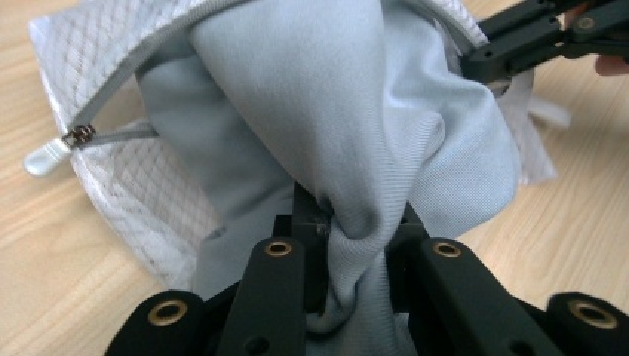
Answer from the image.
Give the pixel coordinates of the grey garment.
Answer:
x=334, y=95
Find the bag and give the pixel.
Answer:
x=126, y=184
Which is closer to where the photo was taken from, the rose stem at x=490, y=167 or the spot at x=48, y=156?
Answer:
I don't see the rose stem anywhere in the frame.
